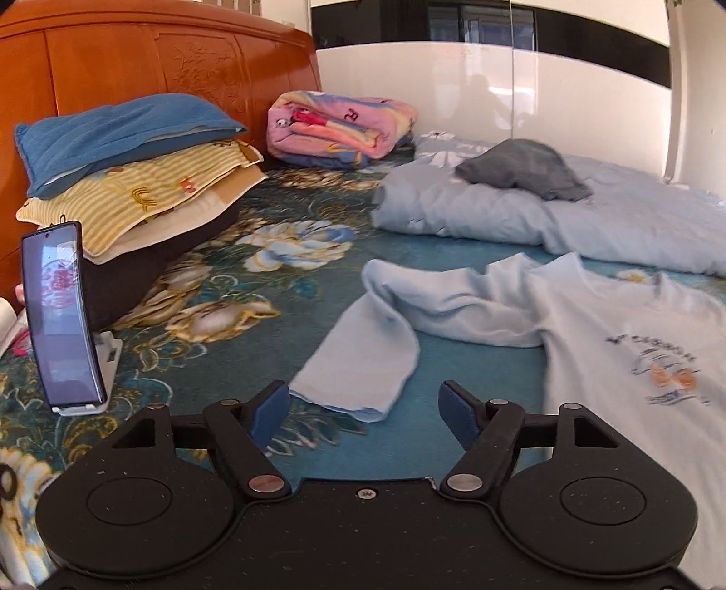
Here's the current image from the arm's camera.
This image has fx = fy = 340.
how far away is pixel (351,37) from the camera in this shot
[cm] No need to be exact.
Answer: It's 140 cm away.
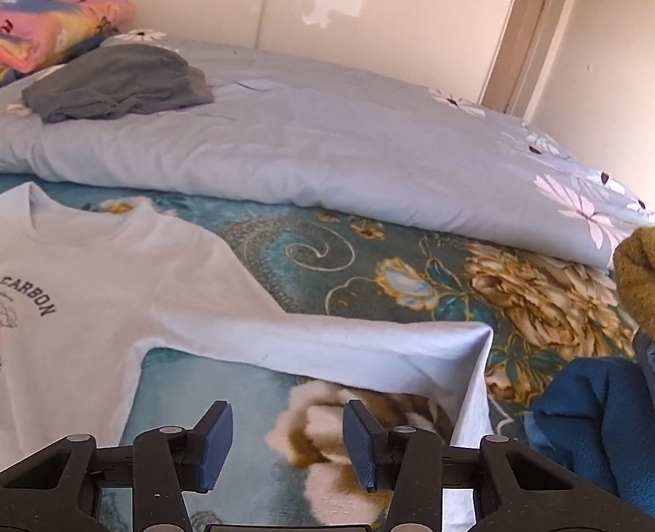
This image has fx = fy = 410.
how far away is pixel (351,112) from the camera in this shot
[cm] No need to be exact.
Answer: It's 73 cm away.
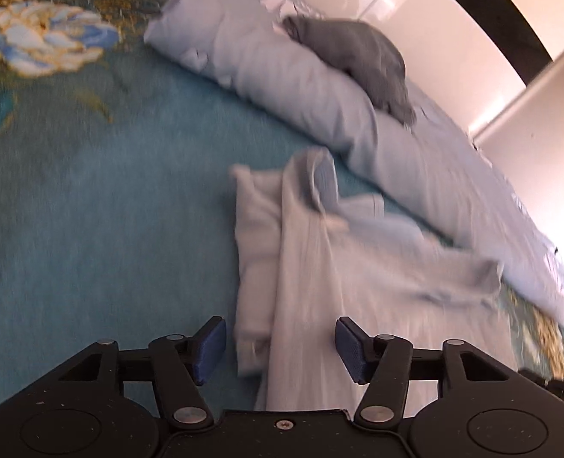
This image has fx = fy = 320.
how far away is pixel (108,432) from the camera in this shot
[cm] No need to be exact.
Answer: It's 5 cm away.
